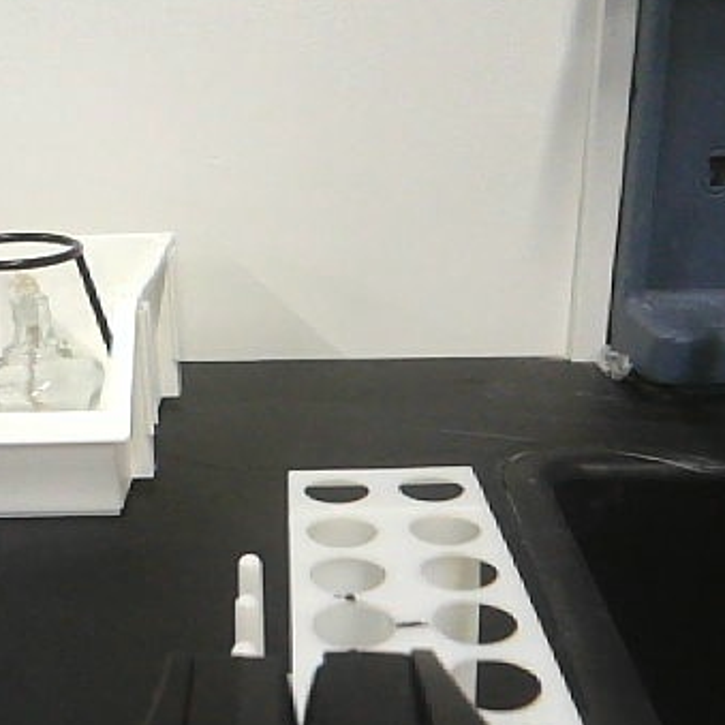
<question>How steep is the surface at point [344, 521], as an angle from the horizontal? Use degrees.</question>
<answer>about 4 degrees</answer>
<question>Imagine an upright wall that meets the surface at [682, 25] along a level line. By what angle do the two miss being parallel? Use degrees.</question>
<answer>about 0 degrees</answer>
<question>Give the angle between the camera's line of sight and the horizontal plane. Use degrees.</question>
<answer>about 19 degrees</answer>
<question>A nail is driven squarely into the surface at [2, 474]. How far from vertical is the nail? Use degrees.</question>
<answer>about 80 degrees</answer>
